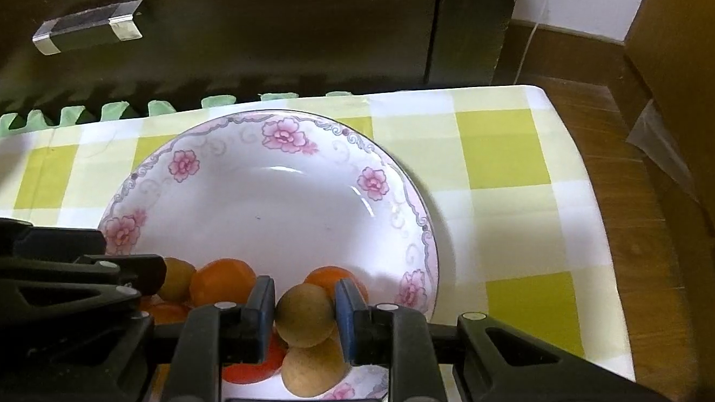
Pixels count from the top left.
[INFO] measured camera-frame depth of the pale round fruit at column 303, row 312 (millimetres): 135
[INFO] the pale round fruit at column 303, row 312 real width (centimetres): 2.2
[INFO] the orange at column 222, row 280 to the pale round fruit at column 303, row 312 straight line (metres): 0.063
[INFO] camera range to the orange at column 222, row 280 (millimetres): 185
